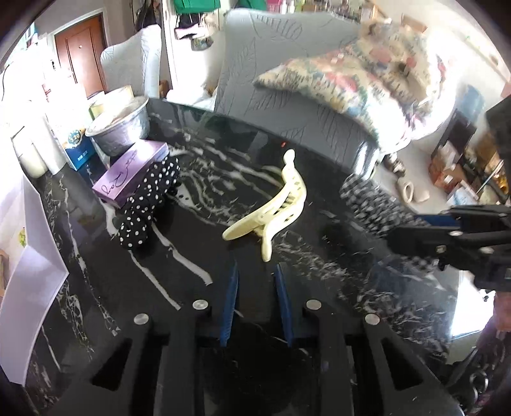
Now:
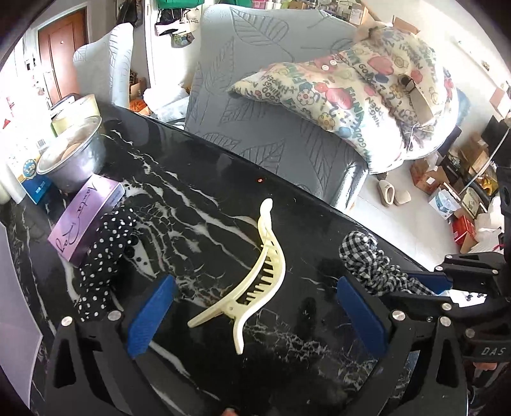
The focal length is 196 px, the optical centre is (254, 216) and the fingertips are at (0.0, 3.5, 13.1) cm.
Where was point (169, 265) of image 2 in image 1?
[208, 199]
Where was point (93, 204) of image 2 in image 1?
[141, 158]
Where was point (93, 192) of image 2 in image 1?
[140, 151]
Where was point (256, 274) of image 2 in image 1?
[282, 201]
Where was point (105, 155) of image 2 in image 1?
[149, 128]
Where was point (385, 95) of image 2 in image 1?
[386, 80]
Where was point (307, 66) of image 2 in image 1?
[319, 59]
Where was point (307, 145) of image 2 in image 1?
[324, 128]
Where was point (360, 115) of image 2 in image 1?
[365, 96]
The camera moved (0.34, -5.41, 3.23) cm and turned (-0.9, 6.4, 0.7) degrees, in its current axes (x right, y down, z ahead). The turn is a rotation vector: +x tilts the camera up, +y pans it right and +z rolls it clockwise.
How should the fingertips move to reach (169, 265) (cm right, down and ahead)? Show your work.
In image 1: (208, 199)
Lens distortion: too large to triangulate
Depth by eye ≈ 13.3 cm
Right of the camera ≈ -6.4 cm
Down from the camera ≈ 3.7 cm
Offset = (right, down, depth) - fingertips = (-6.4, 3.7, 13.3) - (0.0, 3.5, 13.1) = (-6.4, 0.2, 0.2) cm
Would closing now pinch that exact spot? no
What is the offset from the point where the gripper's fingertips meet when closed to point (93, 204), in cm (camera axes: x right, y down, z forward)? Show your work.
In image 1: (141, 158)
Lens distortion: too large to triangulate
Depth by eye ≈ 13.5 cm
Right of the camera ≈ -14.9 cm
Down from the camera ≈ -1.1 cm
Offset = (right, down, depth) - fingertips = (-14.9, -1.1, 13.5) - (0.0, 3.5, 13.1) = (-14.9, -4.6, 0.4) cm
Would closing now pinch that exact spot? no
